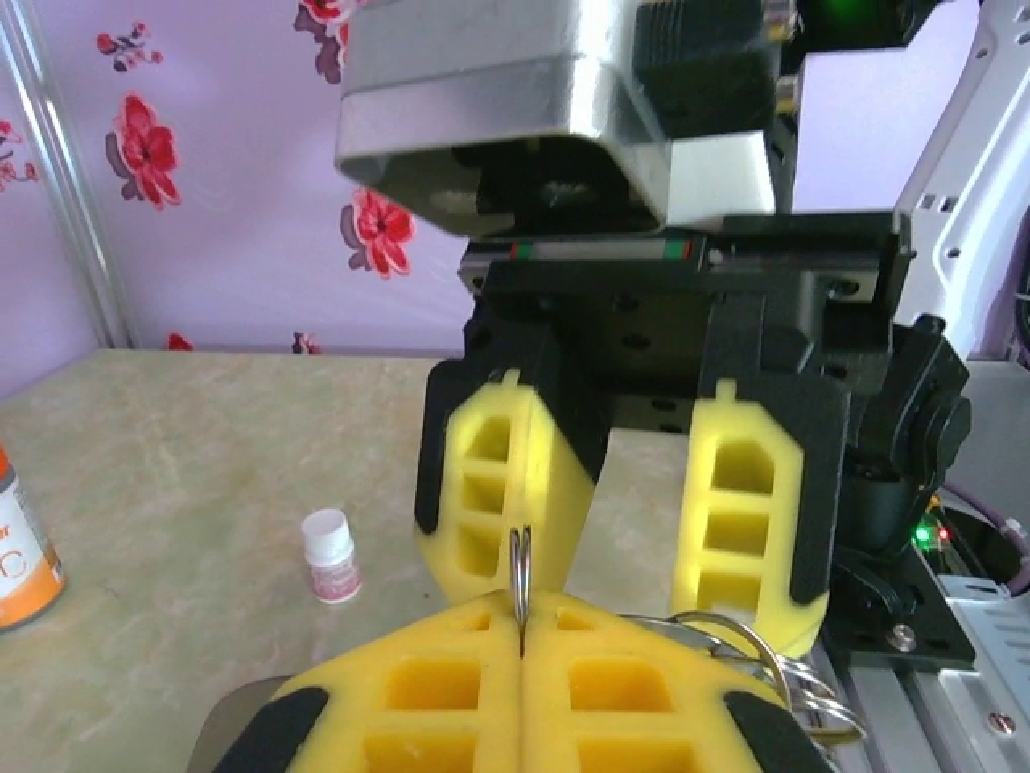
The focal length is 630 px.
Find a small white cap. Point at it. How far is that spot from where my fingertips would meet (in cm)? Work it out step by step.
Where the fingertips would meet: at (522, 583), depth: about 9.5 cm
Small white cap: at (327, 532), depth: about 36.0 cm
Ahead = object depth - fingertip depth = 36.0 - 9.5 = 26.5 cm
Right of the fingertips: about -10.8 cm
Down from the fingertips: about 5.4 cm
Distance = sqrt(ahead^2 + right^2 + down^2) = sqrt(26.5^2 + (-10.8)^2 + 5.4^2) = 29.1 cm
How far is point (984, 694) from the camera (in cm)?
30.5
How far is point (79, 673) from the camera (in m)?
0.34
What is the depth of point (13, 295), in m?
0.67
